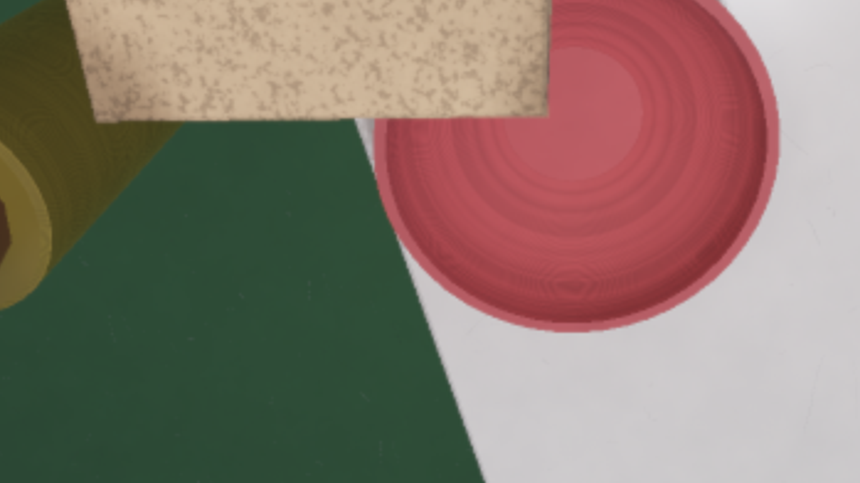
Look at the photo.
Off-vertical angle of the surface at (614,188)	60°
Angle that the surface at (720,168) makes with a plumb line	41°
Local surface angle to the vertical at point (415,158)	35°
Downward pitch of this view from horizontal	63°
